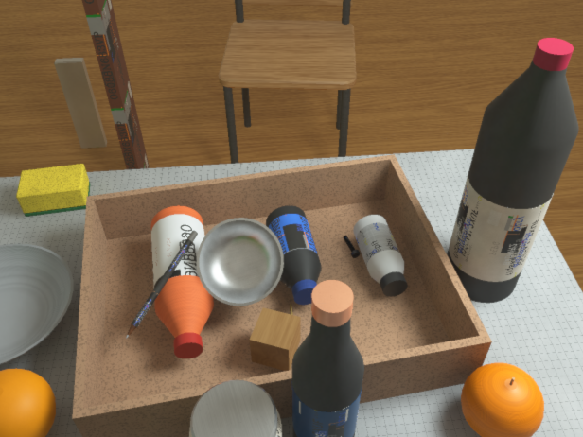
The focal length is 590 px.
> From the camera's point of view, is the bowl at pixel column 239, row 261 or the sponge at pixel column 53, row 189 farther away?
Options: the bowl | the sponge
the sponge
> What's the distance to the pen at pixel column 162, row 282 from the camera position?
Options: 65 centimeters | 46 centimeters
65 centimeters
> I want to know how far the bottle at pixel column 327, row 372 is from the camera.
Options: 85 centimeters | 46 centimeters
46 centimeters
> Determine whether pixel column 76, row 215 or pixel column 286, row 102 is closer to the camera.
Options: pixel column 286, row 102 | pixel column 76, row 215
pixel column 76, row 215
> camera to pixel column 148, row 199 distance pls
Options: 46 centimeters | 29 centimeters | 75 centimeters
75 centimeters
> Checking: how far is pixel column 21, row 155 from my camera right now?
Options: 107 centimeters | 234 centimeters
234 centimeters
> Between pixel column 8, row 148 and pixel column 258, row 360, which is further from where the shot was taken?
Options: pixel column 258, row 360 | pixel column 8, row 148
pixel column 8, row 148
